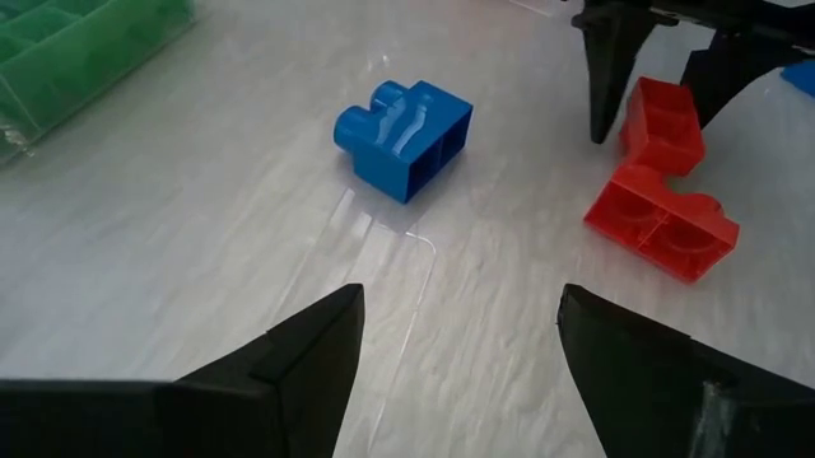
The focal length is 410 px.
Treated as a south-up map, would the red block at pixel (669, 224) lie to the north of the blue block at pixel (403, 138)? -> Yes.
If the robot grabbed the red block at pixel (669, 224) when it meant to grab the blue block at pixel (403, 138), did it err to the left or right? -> Right.
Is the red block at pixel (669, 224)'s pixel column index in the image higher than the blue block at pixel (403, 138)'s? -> Yes.
